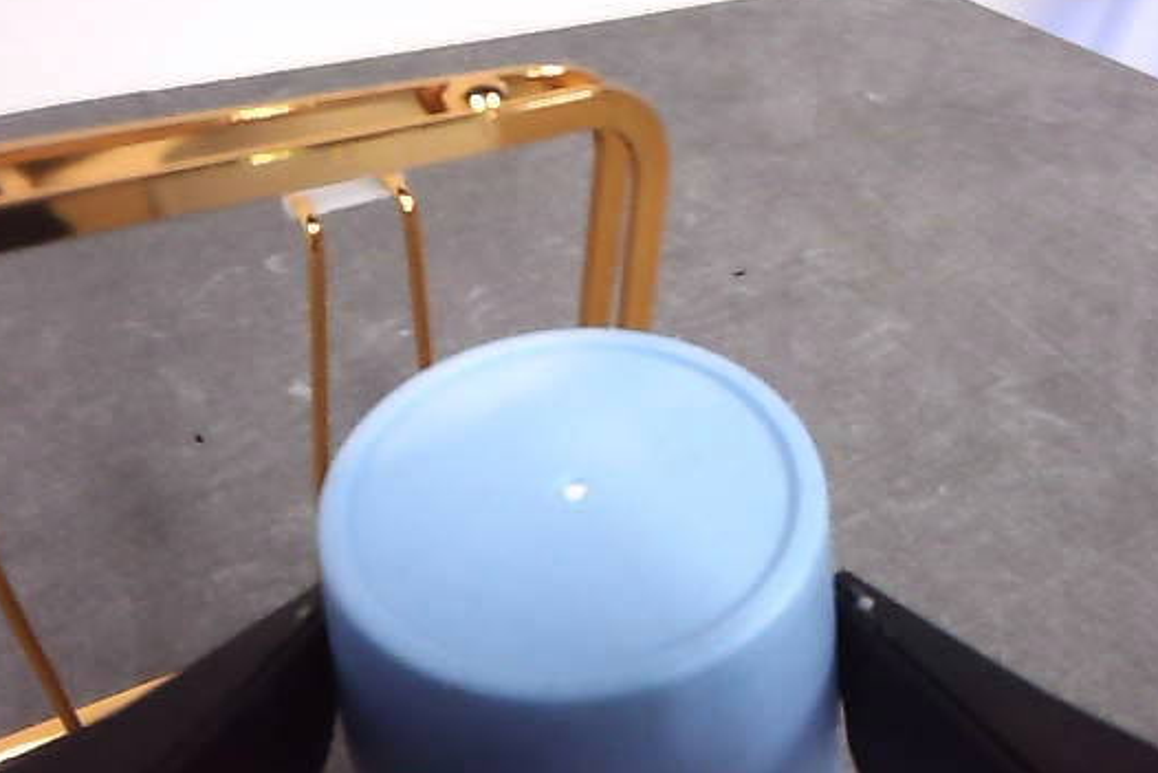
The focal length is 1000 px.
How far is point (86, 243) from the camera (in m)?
0.427
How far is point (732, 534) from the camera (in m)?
0.101
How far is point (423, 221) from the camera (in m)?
0.463
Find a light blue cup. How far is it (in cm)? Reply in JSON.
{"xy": [577, 518], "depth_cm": 10.2}
